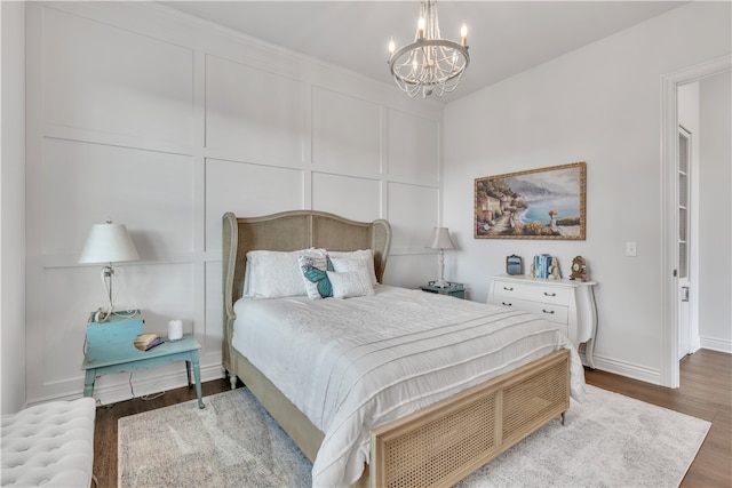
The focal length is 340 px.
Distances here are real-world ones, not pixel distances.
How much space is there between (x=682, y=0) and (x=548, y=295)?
101 inches

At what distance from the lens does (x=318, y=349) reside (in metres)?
1.64

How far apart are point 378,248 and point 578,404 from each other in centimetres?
231

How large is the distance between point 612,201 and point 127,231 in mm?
4079

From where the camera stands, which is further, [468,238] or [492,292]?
[468,238]

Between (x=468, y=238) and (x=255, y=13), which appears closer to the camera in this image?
(x=255, y=13)

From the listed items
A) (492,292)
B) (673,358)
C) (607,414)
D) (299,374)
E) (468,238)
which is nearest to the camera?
(299,374)

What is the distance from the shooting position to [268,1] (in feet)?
8.80

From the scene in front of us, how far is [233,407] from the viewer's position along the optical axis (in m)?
2.46

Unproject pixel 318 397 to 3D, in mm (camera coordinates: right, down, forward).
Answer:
(-213, 689, 1519)

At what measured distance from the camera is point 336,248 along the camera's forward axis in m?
3.68

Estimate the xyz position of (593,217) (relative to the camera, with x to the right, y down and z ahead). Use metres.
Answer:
(2.20, -0.25, 3.27)

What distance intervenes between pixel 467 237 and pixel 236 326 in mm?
3045

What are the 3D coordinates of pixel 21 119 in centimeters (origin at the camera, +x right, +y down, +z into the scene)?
(-224, -81, 219)

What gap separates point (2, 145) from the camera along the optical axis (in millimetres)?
1897

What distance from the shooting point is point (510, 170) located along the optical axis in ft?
13.0

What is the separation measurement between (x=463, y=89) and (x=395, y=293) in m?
2.86

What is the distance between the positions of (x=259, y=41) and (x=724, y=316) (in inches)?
221

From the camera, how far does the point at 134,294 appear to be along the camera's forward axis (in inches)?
104

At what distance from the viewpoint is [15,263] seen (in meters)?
2.09

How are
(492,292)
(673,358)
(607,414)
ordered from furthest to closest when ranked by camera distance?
1. (492,292)
2. (673,358)
3. (607,414)

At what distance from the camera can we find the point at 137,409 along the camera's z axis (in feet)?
8.05

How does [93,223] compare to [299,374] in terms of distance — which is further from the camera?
[93,223]
